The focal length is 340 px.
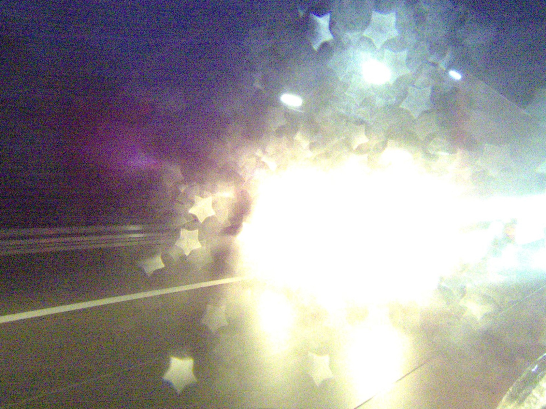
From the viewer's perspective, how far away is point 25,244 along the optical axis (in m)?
7.15

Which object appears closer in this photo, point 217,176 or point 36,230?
point 36,230

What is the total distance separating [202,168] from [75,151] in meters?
4.52

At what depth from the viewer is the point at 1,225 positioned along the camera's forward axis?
701cm

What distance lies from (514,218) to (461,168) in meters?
3.04

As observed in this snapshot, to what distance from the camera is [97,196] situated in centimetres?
1298

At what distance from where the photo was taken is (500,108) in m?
7.99

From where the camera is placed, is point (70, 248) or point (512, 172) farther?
point (512, 172)

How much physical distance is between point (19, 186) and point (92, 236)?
428 cm

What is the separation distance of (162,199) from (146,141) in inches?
99.0

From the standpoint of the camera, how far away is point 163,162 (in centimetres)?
1361

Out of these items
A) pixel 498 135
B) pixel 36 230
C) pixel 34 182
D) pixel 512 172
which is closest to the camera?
pixel 36 230

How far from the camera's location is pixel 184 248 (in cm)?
952

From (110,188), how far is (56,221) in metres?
4.37

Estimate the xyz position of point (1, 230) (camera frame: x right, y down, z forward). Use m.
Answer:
(-5.72, 0.54, 7.01)

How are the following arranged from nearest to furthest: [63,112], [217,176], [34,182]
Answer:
[34,182]
[63,112]
[217,176]

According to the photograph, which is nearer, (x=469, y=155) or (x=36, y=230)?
(x=469, y=155)

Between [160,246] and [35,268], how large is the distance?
2855 mm

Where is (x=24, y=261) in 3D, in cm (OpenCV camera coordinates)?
(-534, 118, 717)

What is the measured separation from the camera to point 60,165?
39.5 feet

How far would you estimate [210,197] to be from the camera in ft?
50.0

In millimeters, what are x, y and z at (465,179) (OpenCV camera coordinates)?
(3855, -493, 6868)

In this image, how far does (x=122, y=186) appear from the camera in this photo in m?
11.9
